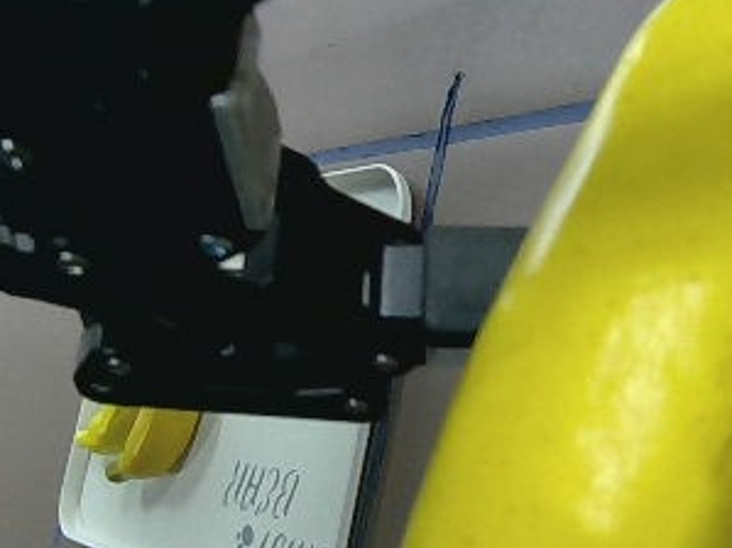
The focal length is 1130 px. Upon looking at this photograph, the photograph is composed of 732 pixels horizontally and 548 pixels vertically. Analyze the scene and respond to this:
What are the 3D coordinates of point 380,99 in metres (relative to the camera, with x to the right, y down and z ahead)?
(0.009, -0.107, 0.693)

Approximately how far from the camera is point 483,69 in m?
0.616

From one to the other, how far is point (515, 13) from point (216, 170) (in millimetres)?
459

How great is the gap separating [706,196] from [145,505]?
2.323 feet

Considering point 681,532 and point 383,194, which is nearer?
point 681,532

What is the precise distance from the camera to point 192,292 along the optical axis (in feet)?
0.690

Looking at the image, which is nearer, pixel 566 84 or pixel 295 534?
pixel 566 84

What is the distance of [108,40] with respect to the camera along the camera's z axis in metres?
0.150

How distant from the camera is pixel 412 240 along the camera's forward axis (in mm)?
254

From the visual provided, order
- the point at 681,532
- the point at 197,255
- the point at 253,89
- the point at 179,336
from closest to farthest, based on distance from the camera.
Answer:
1. the point at 681,532
2. the point at 253,89
3. the point at 197,255
4. the point at 179,336

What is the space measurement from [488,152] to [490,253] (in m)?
0.349

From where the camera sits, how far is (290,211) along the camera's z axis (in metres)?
0.237

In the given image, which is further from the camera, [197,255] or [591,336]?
[197,255]

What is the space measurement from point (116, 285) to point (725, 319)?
0.119 m

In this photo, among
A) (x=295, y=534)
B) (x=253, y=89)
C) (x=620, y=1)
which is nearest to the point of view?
(x=253, y=89)

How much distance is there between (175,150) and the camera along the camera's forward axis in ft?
0.564

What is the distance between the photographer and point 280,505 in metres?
0.659

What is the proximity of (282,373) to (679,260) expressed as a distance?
13.0 cm

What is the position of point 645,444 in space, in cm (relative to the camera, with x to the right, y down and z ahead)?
(3.1, 1.9, 12.3)

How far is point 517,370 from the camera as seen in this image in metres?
0.137

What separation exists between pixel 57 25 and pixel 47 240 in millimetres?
58

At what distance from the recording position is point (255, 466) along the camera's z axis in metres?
0.693

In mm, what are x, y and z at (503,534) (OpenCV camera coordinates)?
(16, 30, 129)
